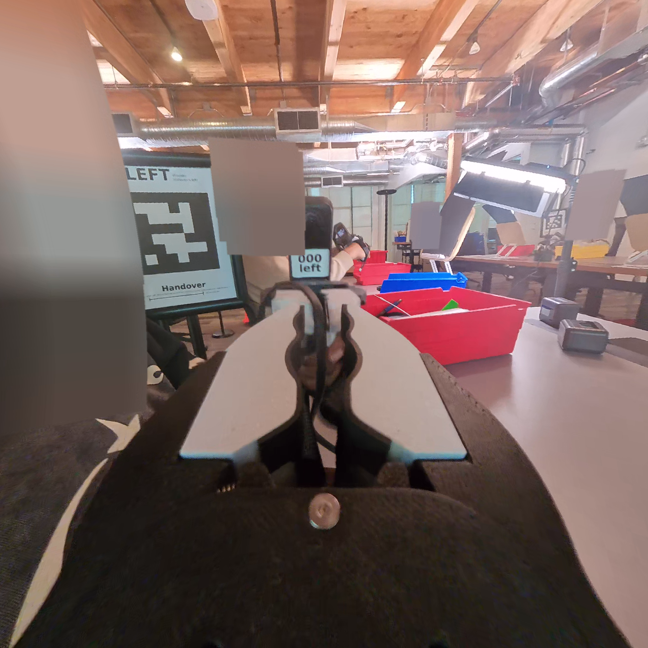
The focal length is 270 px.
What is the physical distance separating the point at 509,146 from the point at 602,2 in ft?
6.887

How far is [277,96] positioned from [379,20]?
68.39 inches

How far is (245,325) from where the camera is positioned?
339.2 centimetres

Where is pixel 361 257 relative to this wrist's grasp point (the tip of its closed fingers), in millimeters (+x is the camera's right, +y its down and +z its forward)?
(130, -226, 804)

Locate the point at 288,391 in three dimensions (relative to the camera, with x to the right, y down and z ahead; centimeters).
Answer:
(-1.0, 2.0, 7.9)

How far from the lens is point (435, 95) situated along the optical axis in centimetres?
424.6

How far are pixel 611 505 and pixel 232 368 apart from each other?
1.121ft

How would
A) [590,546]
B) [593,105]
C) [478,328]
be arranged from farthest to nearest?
[593,105], [478,328], [590,546]

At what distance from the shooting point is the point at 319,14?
301.6 cm

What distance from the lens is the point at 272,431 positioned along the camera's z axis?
68 mm

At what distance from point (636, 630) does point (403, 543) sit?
0.250 m

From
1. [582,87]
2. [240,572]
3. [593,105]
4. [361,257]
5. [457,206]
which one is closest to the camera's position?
[240,572]

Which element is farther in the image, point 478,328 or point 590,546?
point 478,328

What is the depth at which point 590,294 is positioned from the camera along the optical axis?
202.8cm

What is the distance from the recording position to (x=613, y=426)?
324 mm

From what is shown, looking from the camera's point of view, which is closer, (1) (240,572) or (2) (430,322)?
(1) (240,572)

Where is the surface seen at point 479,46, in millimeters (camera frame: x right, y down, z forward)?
(2041, -3643, 3563)

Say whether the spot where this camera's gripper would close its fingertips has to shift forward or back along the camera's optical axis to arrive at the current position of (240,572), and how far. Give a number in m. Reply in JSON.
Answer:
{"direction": "back", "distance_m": 0.102}

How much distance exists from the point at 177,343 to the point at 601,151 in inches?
251.31

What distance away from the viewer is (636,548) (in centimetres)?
20.0

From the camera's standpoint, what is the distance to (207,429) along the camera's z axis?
68mm

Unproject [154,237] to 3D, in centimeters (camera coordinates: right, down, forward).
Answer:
(-32.9, -16.8, 52.6)

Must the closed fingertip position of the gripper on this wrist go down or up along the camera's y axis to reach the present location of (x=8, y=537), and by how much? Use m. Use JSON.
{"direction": "down", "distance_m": 0.124}

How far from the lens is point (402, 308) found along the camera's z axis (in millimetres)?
662

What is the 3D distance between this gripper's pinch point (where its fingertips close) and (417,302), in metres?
0.574

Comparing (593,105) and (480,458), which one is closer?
(480,458)

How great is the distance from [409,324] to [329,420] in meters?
0.199
